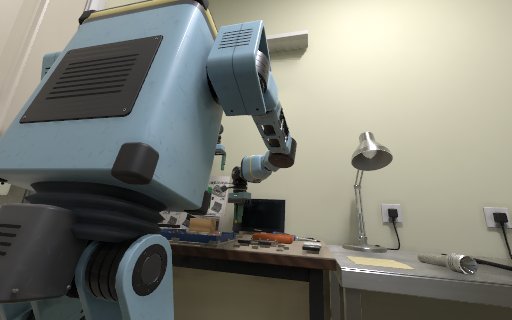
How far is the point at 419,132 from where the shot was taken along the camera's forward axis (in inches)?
42.80

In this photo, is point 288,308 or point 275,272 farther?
point 288,308

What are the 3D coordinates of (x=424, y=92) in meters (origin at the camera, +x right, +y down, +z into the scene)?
(0.874, -0.350, 1.132)

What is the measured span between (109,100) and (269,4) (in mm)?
1565

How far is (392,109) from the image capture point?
114.7cm

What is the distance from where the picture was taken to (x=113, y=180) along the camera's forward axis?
329 millimetres

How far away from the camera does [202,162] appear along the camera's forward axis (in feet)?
1.568

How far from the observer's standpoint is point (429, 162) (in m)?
1.042

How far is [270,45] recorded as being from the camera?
1.363 m

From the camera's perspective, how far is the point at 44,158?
341 millimetres

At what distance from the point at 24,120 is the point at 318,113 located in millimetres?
1157

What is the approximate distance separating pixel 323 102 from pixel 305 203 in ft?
1.904

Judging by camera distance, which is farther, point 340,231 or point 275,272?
point 340,231

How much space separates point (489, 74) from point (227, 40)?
4.512ft

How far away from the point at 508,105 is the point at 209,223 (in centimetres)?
151.2

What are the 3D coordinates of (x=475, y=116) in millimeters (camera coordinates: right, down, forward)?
(1054, -209, 1049)

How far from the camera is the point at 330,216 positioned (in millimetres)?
1080

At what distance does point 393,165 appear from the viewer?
42.32 inches

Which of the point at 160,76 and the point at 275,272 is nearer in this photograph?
the point at 160,76

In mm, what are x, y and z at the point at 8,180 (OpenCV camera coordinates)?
(-443, 37, 391)

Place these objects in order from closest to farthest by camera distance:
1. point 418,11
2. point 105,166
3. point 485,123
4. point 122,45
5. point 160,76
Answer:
point 105,166 → point 160,76 → point 122,45 → point 485,123 → point 418,11

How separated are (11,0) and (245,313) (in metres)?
1.467

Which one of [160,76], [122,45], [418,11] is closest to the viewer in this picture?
[160,76]
